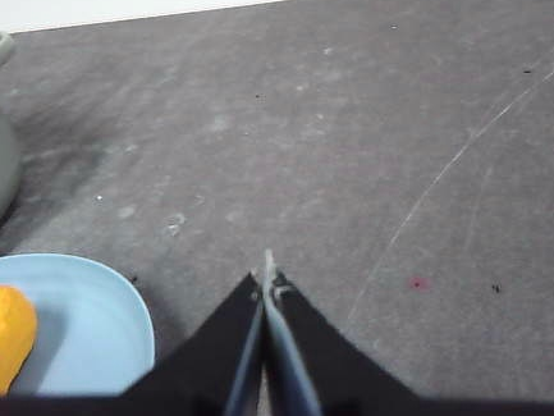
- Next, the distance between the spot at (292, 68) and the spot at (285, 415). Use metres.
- Somewhere around 0.484 m.
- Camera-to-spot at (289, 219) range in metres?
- Close to 0.358 m.
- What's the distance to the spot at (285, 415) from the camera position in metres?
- The spot at (285, 415) sits about 0.100 m away.
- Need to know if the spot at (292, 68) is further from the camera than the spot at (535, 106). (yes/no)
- yes
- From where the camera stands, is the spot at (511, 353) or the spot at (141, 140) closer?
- Should be the spot at (511, 353).
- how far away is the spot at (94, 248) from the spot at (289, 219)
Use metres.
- Best guess: 0.126 m.
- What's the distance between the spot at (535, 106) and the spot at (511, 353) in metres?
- That's roughly 0.228 m.
